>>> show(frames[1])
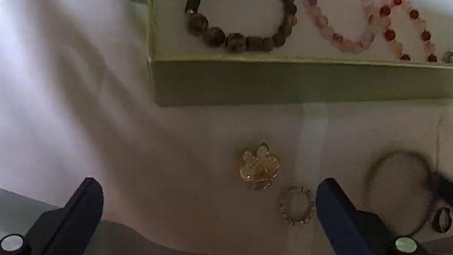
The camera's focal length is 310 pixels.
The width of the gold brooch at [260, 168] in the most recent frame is 0.022 m.
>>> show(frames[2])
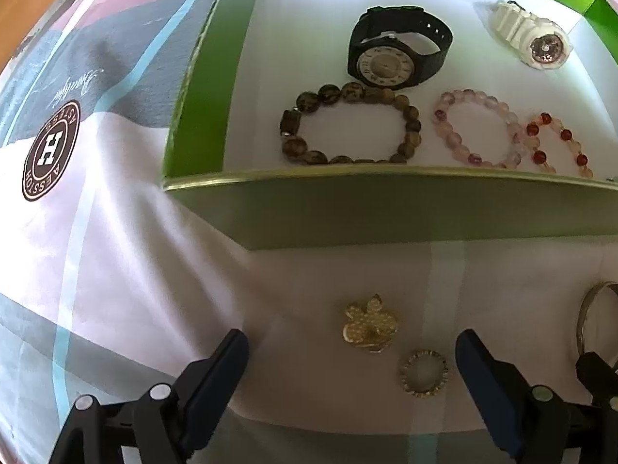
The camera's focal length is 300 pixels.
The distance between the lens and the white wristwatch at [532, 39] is 0.135 m.
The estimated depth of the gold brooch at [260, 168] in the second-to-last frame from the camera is 0.160 m.
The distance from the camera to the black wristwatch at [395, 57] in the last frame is 0.123 m.
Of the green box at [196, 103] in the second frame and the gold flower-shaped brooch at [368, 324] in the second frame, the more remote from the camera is the gold flower-shaped brooch.
